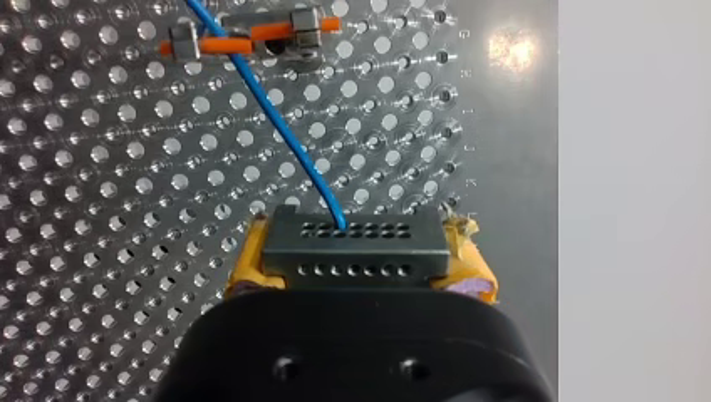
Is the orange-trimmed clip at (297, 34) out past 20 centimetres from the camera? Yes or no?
No.
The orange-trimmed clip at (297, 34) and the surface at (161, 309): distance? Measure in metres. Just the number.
0.245
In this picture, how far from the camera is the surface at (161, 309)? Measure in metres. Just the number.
0.306
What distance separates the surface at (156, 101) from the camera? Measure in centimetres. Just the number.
27.2
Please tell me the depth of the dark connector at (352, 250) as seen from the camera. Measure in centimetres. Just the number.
11.6
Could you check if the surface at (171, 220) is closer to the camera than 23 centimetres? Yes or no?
No.
